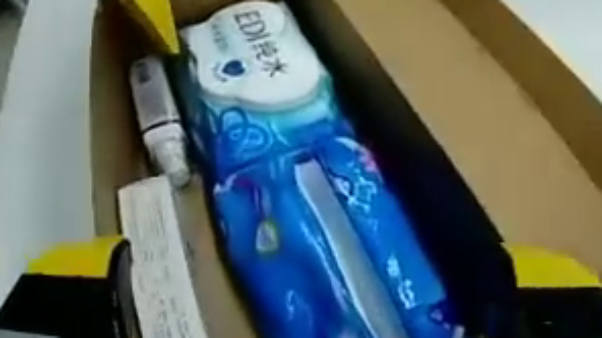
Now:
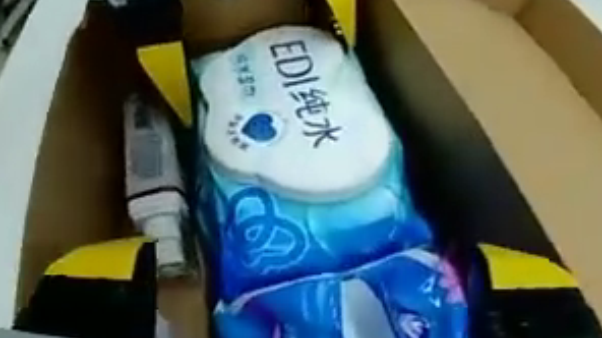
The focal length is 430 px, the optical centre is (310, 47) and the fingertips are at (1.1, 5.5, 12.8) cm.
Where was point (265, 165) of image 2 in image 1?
[240, 91]
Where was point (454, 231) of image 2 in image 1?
[368, 126]
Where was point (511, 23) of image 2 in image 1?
out of view
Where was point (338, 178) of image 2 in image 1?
[287, 95]
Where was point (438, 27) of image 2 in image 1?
out of view
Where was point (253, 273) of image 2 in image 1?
[237, 161]
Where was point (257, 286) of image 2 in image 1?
[240, 168]
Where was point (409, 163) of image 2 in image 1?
[337, 87]
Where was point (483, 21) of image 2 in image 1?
out of view
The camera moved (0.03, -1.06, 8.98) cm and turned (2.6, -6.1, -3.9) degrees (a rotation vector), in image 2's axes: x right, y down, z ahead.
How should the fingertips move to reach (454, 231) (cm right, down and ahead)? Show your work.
Match in image 1: (368, 126)
Lens distortion: too large to triangulate
Depth by eye ~ 14.6 cm
Right of the camera ~ 5.5 cm
Down from the camera ~ 6.9 cm
Offset = (right, down, depth) - fingertips = (5.5, 6.9, 14.6) - (1.1, 5.5, 12.8) = (4.4, 1.4, 1.8) cm
If I closed now, would that point be between the fingertips? no
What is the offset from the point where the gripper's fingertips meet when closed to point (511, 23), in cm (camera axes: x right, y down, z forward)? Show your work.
Match in image 1: out of view, so can't triangulate
Depth by eye ~ 28.5 cm
Right of the camera ~ 14.4 cm
Down from the camera ~ -1.8 cm
Offset = (right, down, depth) - fingertips = (14.4, -1.8, 28.5) - (1.1, 5.5, 12.8) = (13.3, -7.3, 15.7) cm
If I closed now, would that point be between the fingertips? no
